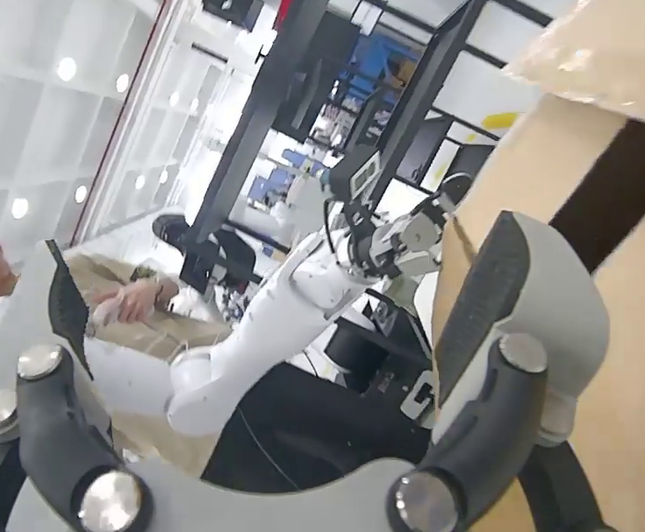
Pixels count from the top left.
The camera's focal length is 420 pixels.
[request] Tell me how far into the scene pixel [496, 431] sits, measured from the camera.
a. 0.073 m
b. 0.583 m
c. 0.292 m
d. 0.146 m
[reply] a. 0.073 m
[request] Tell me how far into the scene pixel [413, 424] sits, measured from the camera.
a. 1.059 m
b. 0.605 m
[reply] a. 1.059 m
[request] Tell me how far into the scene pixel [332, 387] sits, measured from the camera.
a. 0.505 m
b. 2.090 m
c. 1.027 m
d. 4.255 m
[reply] c. 1.027 m
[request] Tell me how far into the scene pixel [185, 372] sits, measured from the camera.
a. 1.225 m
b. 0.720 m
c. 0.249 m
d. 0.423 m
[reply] b. 0.720 m
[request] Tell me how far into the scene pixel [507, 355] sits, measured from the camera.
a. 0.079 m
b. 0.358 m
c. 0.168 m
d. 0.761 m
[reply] a. 0.079 m
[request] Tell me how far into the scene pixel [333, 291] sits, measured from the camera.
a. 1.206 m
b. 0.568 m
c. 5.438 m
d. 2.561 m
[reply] b. 0.568 m
